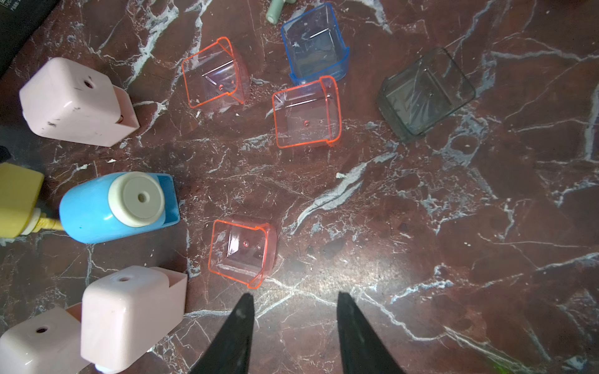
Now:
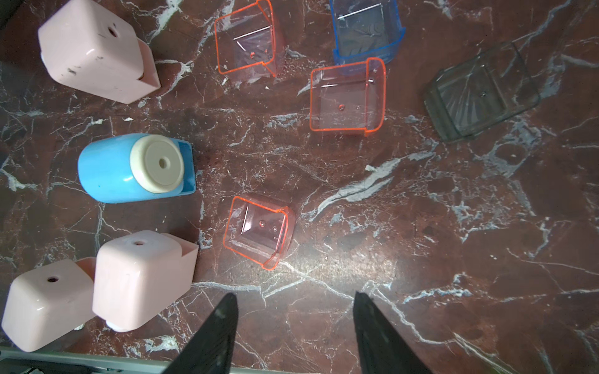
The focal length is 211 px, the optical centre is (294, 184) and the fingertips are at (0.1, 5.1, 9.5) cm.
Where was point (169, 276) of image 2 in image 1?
[157, 309]
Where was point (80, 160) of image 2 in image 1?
[62, 205]
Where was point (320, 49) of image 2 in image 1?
[281, 74]
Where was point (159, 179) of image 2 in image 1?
[139, 213]
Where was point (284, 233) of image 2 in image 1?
[267, 250]
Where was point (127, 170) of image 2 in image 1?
[106, 209]
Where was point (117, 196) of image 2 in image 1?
[99, 235]
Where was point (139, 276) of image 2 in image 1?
[125, 313]
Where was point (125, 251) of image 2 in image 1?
[110, 289]
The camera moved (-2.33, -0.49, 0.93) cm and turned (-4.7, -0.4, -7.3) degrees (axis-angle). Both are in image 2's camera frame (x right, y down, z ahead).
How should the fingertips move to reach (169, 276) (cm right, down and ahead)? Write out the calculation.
In image 1: (157, 309)
Lens distortion: small
Without the rotation = (157, 309) rotated by (4.7, 0.4, 7.3) degrees = (151, 269)
Shift in x = 151 − 169 = -18 px
Pixels from centre = 151 − 294 = -143 px
Depth = (focal length × move right − pixels from centre × move ahead) ÷ shift = (211 × (-2.33) − (-143) × 0.93) ÷ (-18) = (-491.63 − (-132.99)) ÷ (-18) = -358.64 ÷ (-18) = 19.9 cm
Right of the camera ≈ -11.8 cm
Down from the camera ≈ 8.1 cm
From the fingertips = (right, down, depth) − fingertips = (-11.8, 8.1, 19.9) − (0.1, 5.1, 9.5) = (-11.9, 3.0, 10.4) cm
Between the fingers? no
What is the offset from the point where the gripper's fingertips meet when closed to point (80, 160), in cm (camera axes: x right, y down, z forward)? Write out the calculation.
In image 1: (62, 205)
Lens distortion: small
Without the rotation = (62, 205) rotated by (4.7, 0.4, 7.3) degrees = (65, 158)
Shift in x = 65 − 80 = -15 px
Pixels from centre = 65 − 294 = -229 px
Depth = (focal length × move right − pixels from centre × move ahead) ÷ shift = (211 × (-2.33) − (-229) × 0.93) ÷ (-15) = (-491.63 − (-212.97)) ÷ (-15) = -278.66 ÷ (-15) = 18.6 cm
Right of the camera = (x − centre x) × depth ÷ focal length = (80 − 294) × 18.6 ÷ 211 = -18.9 cm
Down from the camera = (y − centre y) × depth ÷ focal length = (160 − 184) × 18.6 ÷ 211 = -2.1 cm
From the fingertips = (right, down, depth) − fingertips = (-18.9, -2.1, 18.6) − (0.1, 5.1, 9.5) = (-19.0, -7.2, 9.1) cm
Between the fingers? no
